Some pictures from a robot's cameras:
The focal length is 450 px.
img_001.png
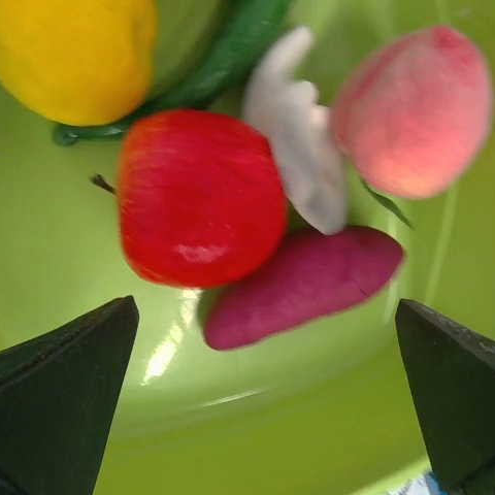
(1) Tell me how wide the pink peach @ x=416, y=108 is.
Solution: Roughly 2.7 inches.
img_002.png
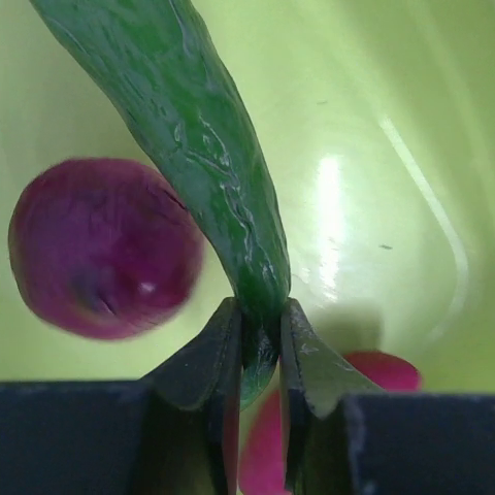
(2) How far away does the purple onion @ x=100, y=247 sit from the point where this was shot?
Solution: Roughly 5.6 inches.
